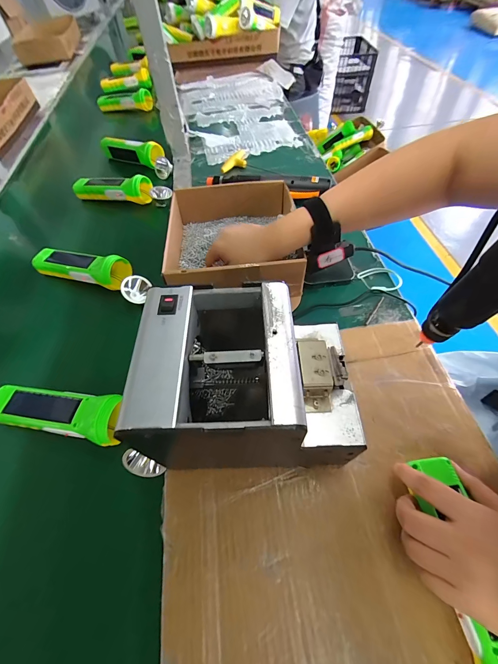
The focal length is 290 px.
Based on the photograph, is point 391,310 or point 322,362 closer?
point 322,362

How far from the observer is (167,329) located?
226 mm

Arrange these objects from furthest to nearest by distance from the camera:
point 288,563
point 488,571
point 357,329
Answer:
point 357,329, point 288,563, point 488,571

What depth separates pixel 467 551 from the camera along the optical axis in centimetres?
20.3

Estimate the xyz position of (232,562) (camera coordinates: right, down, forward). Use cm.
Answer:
(-1.5, 20.5, 25.5)

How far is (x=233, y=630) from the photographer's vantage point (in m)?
0.233

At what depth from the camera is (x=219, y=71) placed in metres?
1.035

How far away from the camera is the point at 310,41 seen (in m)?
1.253

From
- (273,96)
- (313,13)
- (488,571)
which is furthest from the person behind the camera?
(313,13)

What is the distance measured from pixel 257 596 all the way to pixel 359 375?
0.240 meters

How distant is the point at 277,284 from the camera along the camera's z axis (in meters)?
0.244

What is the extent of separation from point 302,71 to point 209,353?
5.543 ft

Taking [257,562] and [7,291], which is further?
[7,291]

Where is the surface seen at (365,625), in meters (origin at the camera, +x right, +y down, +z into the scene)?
(0.093, 0.234, 0.228)

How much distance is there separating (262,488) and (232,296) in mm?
193

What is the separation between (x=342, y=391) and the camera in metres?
0.256

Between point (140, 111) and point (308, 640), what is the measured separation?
1.172 metres

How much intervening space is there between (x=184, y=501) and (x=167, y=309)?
194mm

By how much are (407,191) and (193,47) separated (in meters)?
1.098

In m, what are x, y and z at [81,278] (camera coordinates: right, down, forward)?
(-0.262, -0.084, 0.446)

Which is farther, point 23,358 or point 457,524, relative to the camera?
point 23,358

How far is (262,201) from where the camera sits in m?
0.497

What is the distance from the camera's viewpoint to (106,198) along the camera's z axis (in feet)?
1.930
